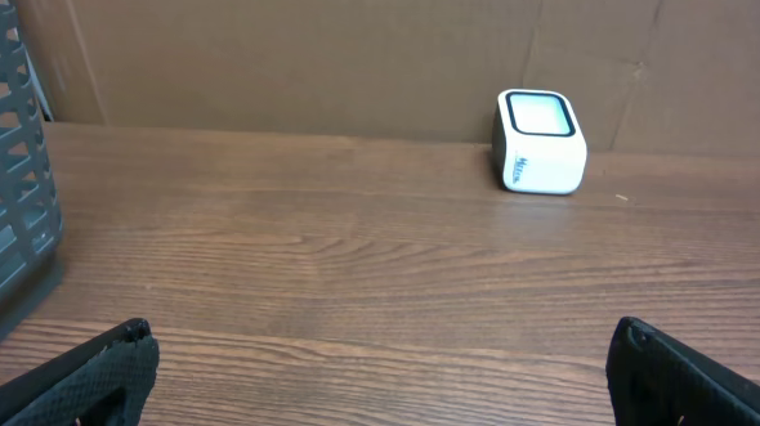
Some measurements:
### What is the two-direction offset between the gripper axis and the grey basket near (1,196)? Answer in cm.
23.1 cm to the left and 4.6 cm down

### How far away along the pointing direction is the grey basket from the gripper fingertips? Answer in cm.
about 16.9 cm

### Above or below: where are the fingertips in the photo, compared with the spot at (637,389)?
above

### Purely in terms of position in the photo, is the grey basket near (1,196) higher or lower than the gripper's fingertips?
higher

